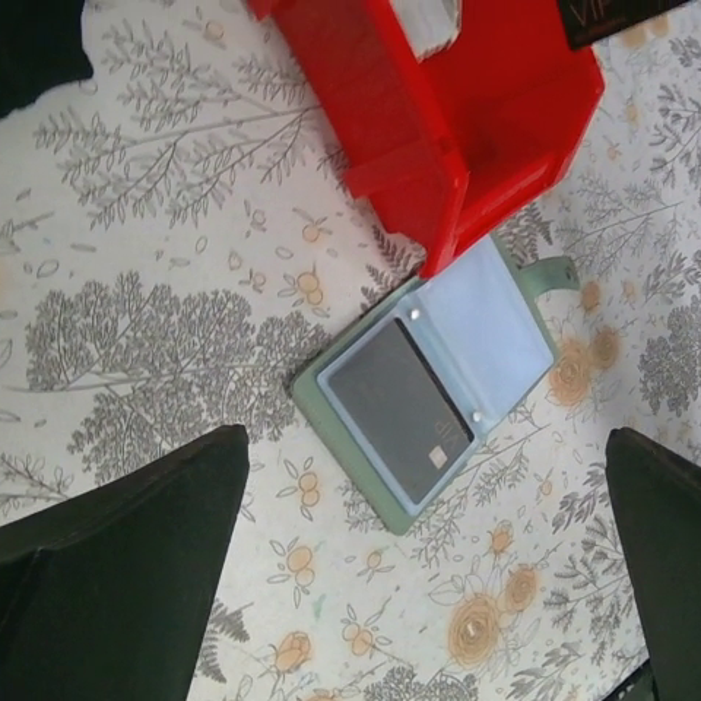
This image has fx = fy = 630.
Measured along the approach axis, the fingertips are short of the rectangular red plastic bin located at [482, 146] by 245 mm.
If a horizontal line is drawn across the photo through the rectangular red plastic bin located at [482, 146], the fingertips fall below it.
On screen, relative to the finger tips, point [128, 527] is lower.
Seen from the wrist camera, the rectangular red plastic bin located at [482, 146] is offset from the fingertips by 28 mm right.
